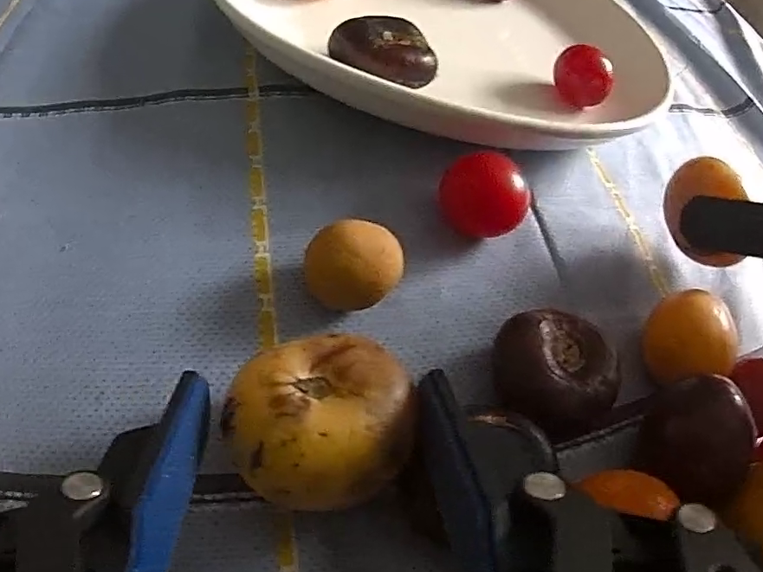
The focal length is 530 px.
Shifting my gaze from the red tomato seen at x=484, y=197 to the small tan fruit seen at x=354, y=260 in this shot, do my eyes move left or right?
left
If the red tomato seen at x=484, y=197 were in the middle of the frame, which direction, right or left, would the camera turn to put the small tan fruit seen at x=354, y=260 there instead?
left
